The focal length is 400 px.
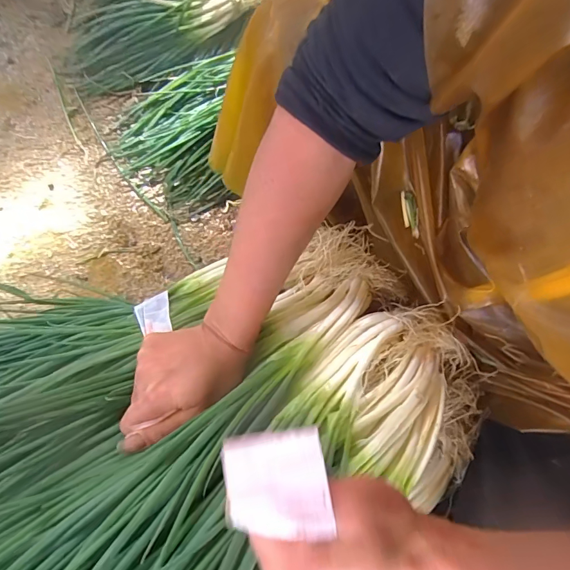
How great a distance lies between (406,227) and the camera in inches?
15.89

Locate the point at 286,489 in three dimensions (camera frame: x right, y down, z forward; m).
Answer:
(0.001, 0.095, 0.182)

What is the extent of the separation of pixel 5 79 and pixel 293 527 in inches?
42.09

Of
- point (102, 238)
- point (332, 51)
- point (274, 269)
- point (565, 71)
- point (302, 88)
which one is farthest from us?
point (102, 238)

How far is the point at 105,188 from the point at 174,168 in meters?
0.14

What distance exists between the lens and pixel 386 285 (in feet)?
1.39

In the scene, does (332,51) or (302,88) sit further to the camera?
(302,88)

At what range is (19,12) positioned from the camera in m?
0.91

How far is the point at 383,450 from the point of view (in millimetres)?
315

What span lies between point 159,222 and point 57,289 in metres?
0.22

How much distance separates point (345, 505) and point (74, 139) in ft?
2.88

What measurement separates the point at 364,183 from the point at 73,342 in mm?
334

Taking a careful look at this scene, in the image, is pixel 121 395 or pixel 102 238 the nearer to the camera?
pixel 121 395

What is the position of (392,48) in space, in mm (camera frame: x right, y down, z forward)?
(59, -129, 217)

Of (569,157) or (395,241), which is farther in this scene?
(395,241)

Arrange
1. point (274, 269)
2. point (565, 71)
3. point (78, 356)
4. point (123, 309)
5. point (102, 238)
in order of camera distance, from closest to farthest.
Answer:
point (565, 71)
point (274, 269)
point (78, 356)
point (123, 309)
point (102, 238)

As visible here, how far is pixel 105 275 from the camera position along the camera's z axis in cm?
74.7

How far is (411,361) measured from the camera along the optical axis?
36.3cm

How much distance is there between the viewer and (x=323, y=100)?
259 millimetres

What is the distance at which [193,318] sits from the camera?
1.303 ft

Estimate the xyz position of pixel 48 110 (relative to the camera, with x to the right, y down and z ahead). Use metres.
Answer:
(-0.491, -0.362, 0.834)

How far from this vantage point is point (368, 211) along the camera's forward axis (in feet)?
1.42

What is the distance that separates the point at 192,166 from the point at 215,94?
146 mm
